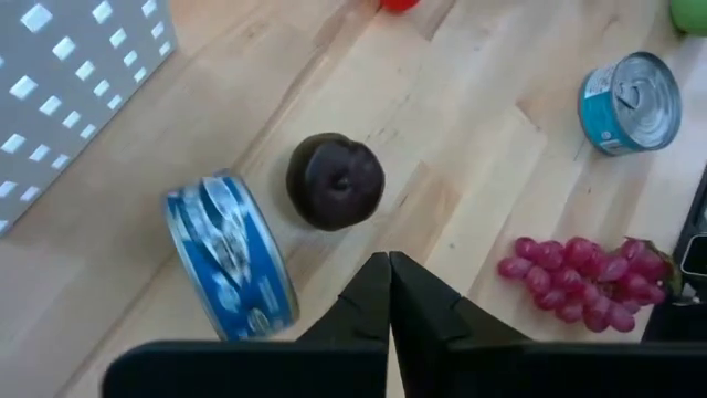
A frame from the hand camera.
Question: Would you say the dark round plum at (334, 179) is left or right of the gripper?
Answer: left

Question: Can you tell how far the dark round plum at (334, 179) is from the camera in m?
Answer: 0.187

